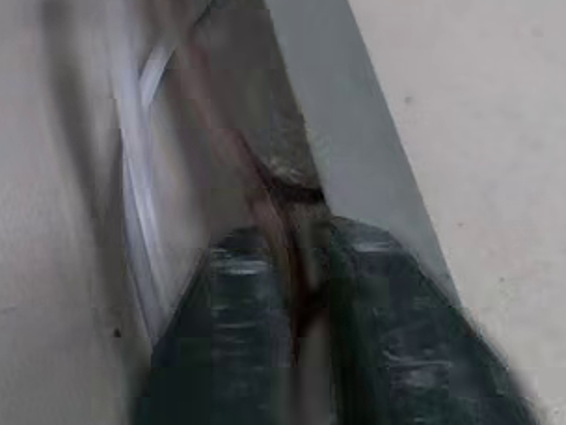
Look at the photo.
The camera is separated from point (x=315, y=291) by 10.0 cm.
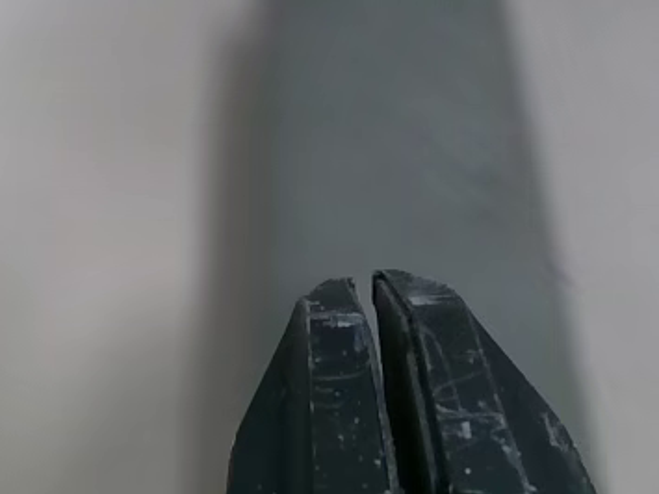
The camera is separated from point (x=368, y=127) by 16.5 cm.
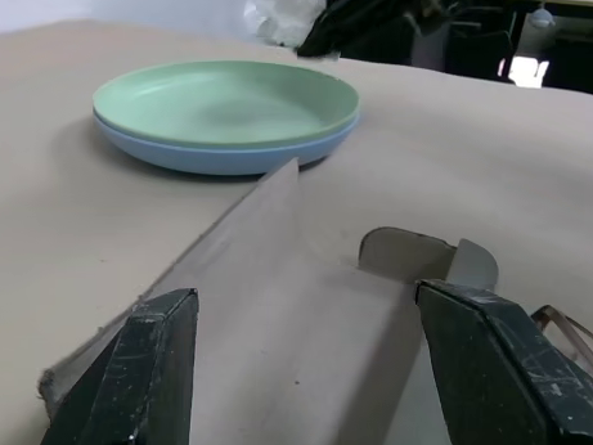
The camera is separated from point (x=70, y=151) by 32.0 cm.
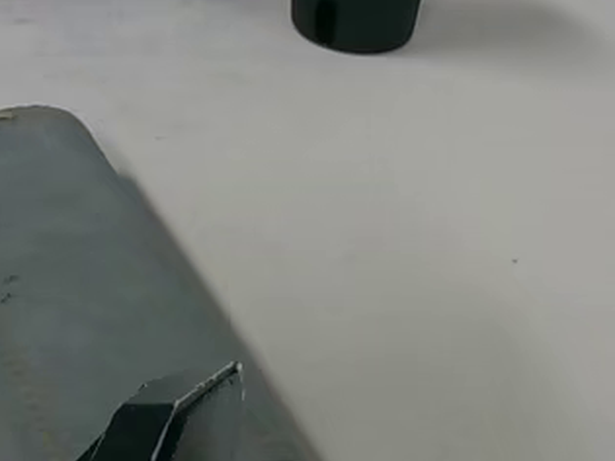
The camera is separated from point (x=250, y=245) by 23.8 cm.
